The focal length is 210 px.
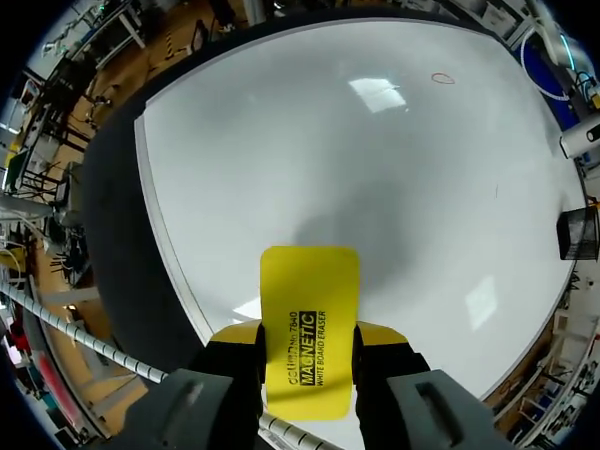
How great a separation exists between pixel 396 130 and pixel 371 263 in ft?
0.416

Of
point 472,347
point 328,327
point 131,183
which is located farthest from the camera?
point 131,183

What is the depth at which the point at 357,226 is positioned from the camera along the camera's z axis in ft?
0.536

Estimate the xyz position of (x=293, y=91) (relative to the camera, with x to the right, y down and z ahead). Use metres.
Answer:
(-0.008, -0.134, 0.182)

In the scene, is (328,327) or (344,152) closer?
(328,327)

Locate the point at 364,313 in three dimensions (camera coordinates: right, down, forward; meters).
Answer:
(0.052, 0.072, 0.155)

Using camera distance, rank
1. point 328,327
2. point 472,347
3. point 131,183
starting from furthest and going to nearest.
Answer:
point 131,183 > point 472,347 > point 328,327

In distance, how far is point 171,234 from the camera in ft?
0.562

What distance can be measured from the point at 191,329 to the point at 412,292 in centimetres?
20.2

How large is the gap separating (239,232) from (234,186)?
0.040m

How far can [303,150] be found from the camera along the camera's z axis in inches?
6.81

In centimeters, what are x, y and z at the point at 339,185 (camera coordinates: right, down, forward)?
(3.2, -3.2, 16.8)

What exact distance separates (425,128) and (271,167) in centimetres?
15.9

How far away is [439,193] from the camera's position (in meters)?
0.163

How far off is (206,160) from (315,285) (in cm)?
15.6

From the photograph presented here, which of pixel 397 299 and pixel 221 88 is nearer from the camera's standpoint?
pixel 397 299

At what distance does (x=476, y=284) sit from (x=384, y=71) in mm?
253

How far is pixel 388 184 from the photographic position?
0.166 meters

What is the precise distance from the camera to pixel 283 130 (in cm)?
17.6

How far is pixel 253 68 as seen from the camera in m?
0.189

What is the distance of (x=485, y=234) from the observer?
0.509 ft

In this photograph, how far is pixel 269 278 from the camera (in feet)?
0.295

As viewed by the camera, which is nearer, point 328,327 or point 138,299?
point 328,327
